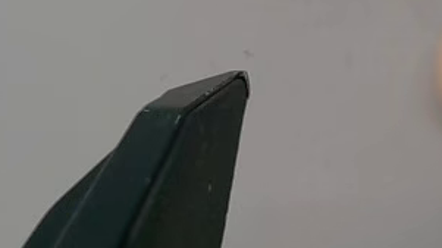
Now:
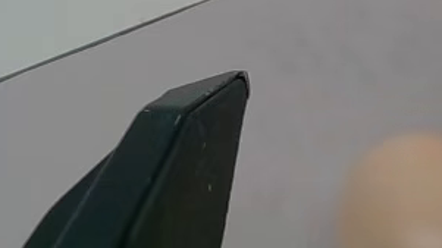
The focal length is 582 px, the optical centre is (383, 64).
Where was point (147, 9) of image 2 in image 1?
out of view
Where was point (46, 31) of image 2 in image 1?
out of view
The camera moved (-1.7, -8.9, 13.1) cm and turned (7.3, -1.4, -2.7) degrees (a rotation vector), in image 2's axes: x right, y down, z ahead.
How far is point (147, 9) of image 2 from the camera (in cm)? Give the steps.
In image 1: out of view, so can't triangulate
Depth ≈ 21.1 cm
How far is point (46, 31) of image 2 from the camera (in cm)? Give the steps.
In image 1: out of view, so can't triangulate
Depth ≈ 21.0 cm
